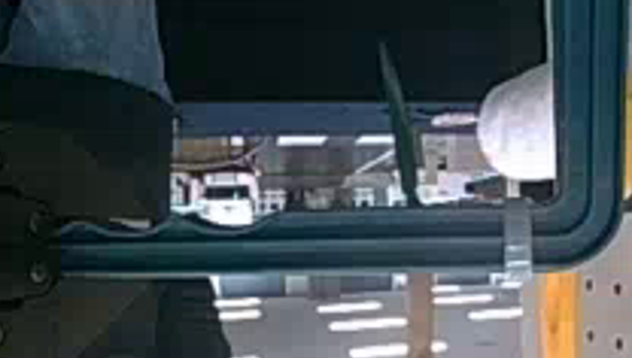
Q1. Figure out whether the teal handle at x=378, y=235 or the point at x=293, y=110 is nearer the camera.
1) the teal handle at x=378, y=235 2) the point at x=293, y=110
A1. 1

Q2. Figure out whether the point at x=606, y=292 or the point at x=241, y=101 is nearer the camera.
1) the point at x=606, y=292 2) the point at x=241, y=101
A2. 1

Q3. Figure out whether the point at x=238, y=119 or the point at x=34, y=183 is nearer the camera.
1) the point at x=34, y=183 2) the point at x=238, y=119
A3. 1

